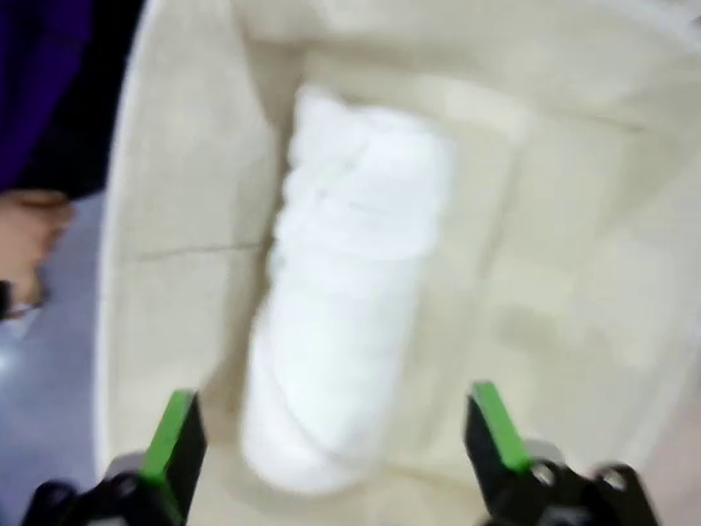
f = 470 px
Which sits further from the lens, the point at <452, 322> or the point at <209, 250>? Answer: the point at <452, 322>
Range to the point at <382, 525>, in meters? Answer: 0.251 m
what depth is the point at <438, 314> at
Use meters. Answer: 0.283 m
Looking at this photo, what's the depth of the point at <510, 269>, in meters? Answer: 0.266 m
Distance, the point at <510, 269> to the point at <209, 250>, in meters? Answer: 0.171 m
Estimate the distance between the camera and the point at <456, 87>. Use meters. Answer: 0.249 m
Quick one: depth of the point at <12, 29>, in meters? Answer: 0.265 m
